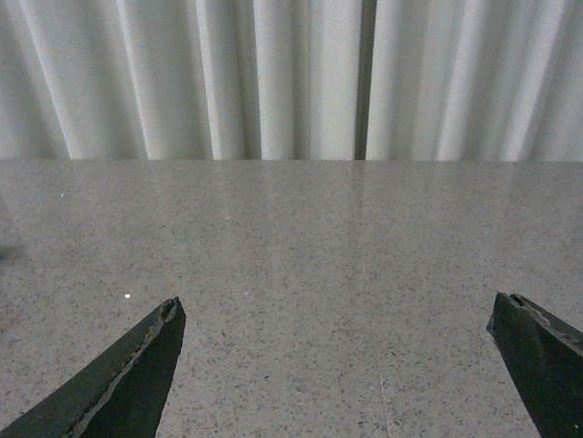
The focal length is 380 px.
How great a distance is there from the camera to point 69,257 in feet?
1.315

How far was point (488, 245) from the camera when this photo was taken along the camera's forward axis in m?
0.412

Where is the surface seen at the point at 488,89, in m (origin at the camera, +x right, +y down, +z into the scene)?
(0.317, -0.210, 0.611)

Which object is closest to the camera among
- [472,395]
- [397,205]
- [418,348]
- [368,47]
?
[472,395]

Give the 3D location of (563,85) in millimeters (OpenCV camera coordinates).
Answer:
(432, -213, 600)

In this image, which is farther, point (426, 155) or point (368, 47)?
point (426, 155)

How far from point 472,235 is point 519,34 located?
35.3cm

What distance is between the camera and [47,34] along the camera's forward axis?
567 mm

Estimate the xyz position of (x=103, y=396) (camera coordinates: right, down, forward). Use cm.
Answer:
(-3.2, 3.1, 6.6)

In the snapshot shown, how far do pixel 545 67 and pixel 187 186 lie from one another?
567 mm

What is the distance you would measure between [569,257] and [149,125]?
60.7 centimetres

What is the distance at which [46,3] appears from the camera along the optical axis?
551 millimetres

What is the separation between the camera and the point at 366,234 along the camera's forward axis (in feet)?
1.422

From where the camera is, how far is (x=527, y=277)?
1.192 ft

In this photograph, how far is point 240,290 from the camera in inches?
13.83

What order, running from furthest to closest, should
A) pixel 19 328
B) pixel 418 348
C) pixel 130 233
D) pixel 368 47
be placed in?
pixel 368 47 → pixel 130 233 → pixel 19 328 → pixel 418 348

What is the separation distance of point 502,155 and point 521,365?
666 mm

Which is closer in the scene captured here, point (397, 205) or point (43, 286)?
point (43, 286)

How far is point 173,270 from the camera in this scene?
0.378m

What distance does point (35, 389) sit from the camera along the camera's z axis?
26.3 cm

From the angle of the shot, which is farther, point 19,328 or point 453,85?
point 453,85

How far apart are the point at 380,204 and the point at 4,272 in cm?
42.5

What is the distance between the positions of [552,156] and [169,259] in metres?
0.653
